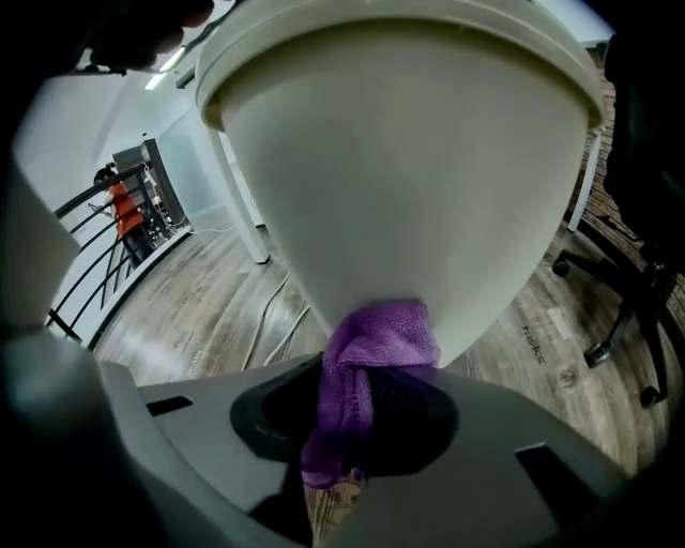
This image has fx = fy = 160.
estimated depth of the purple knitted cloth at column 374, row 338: 9.5 cm
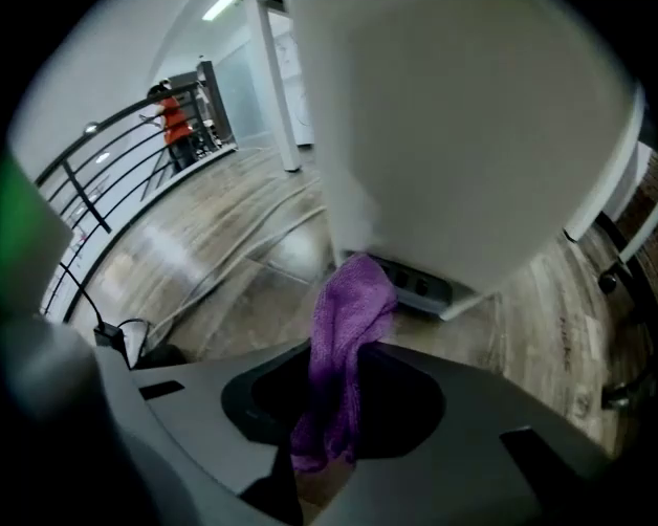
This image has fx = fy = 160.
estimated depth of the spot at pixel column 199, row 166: 128.5 cm
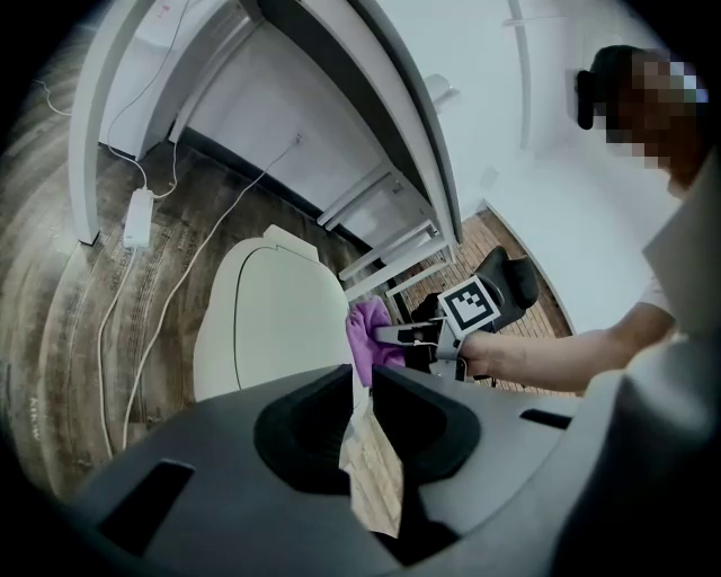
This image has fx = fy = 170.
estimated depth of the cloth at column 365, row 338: 27.7 cm
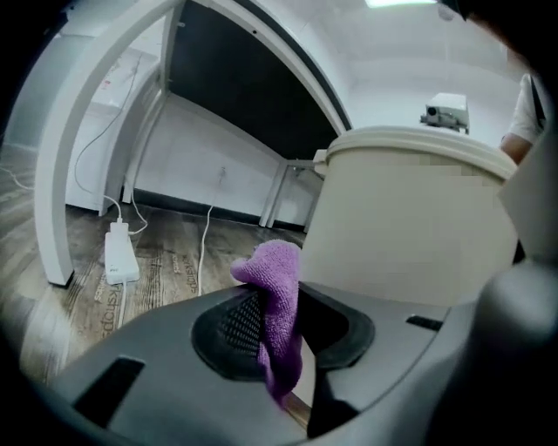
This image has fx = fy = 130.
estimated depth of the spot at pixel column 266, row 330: 8.0 cm
